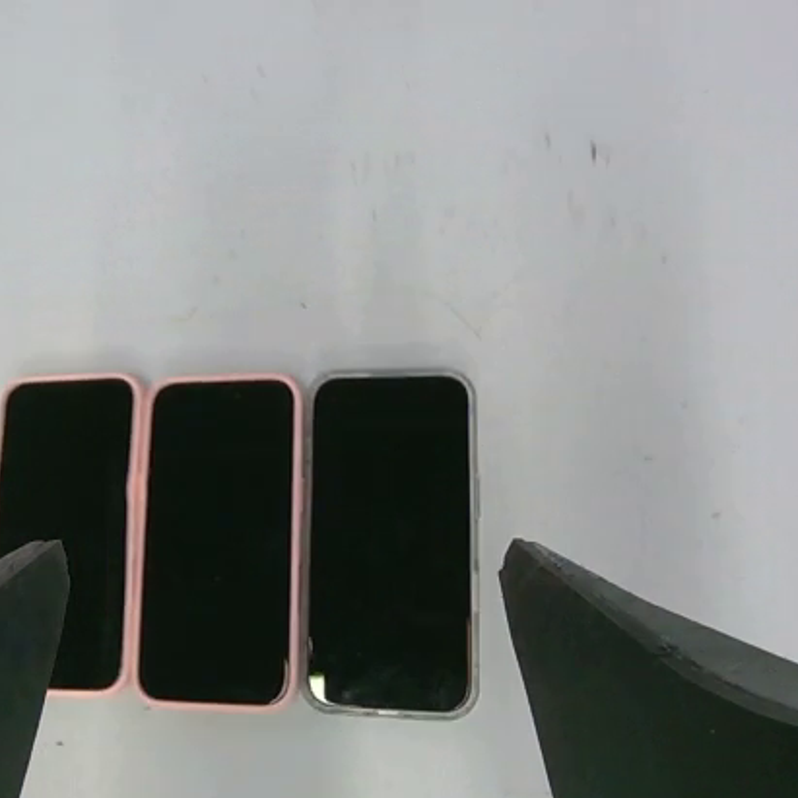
### what sideways direction should the pink case seen at (x=237, y=377) move in to be centred in the image horizontally?
Right

### Is the phone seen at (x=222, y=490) too wide for gripper fingers that max out at 17 centimeters? Return a boolean.
False

